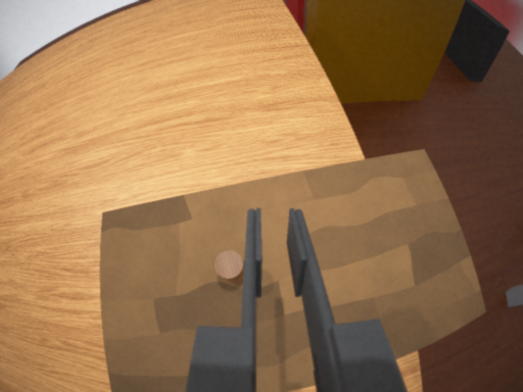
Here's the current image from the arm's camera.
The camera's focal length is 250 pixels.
distance camera to the cylinder located at (230, 265)	21 cm
the cylinder located at (230, 265)–the spot at (195, 165) distance	15 cm
the spot at (362, 103) camera range	151 cm
range to the spot at (326, 15)	95 cm
